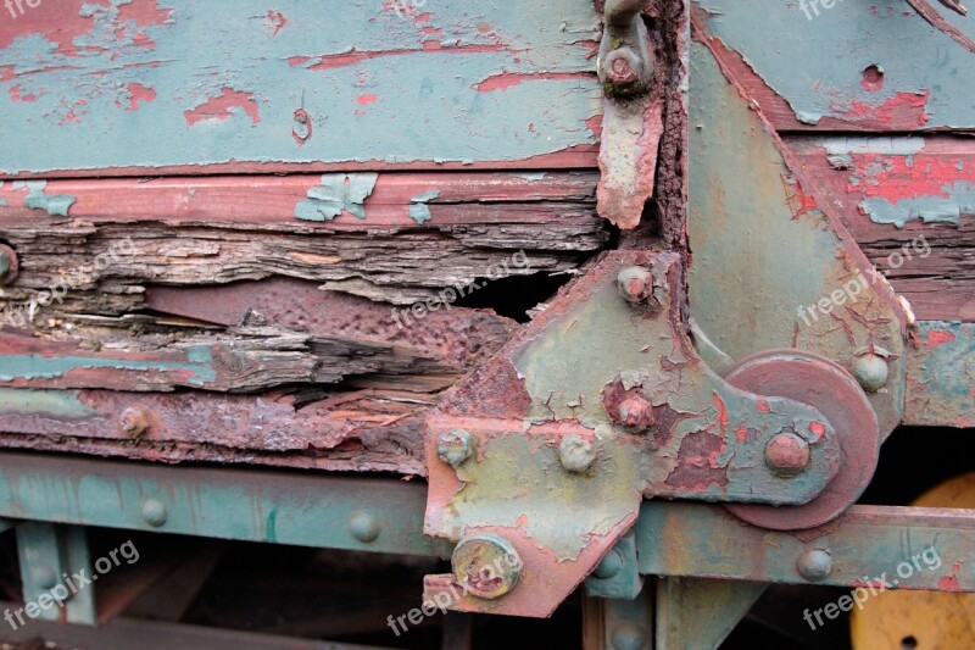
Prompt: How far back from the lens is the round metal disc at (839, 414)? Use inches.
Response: 34.6

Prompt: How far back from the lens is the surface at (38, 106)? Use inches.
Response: 39.9

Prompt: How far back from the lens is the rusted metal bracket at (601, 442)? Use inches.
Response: 34.6

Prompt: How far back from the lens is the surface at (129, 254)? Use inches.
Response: 39.7

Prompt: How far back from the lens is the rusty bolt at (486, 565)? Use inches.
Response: 34.7

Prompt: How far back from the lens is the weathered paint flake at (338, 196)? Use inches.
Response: 37.6

